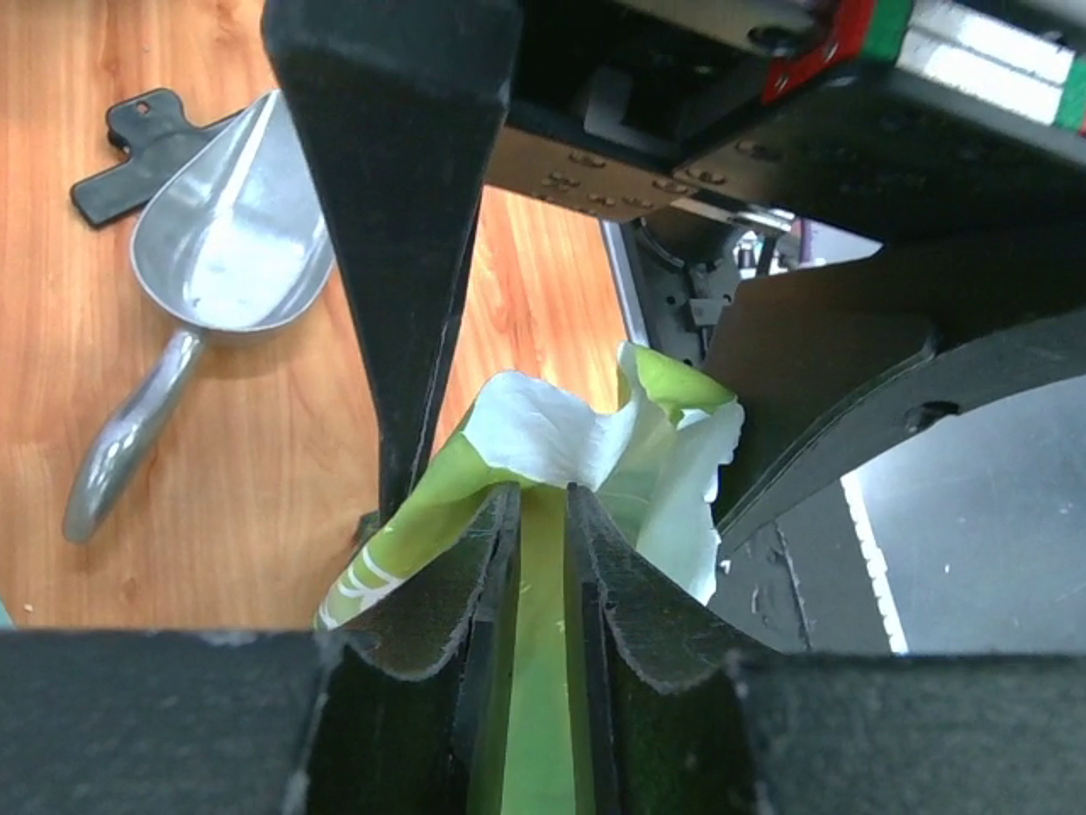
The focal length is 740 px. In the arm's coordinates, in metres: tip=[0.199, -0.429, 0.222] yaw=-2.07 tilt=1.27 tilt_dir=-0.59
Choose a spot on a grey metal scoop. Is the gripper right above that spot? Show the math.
Grey metal scoop: at (229, 238)
Spot straight below the gripper: (406, 609)
Gap right in the picture ≈ -0.102 m
Gap up in the picture ≈ 0.166 m
Picture right, in the arm's axes = (cos(yaw), sin(yaw)) = (cos(-2.07), sin(-2.07)) = (-0.479, -0.878)
Picture up, in the arm's axes = (-sin(yaw), cos(yaw)) = (0.878, -0.479)
Move = gap right · picture right + gap up · picture up = -0.102 · (-0.479, -0.878) + 0.166 · (0.878, -0.479) = (0.195, 0.010) m
Goal = tip + move = (0.199, -0.429) + (0.195, 0.010) = (0.394, -0.419) m
Length of the move = √(0.195² + 0.010²) = 0.195 m
Lined up (within 0.02 m)? 0.195 ≥ 0.02, so no
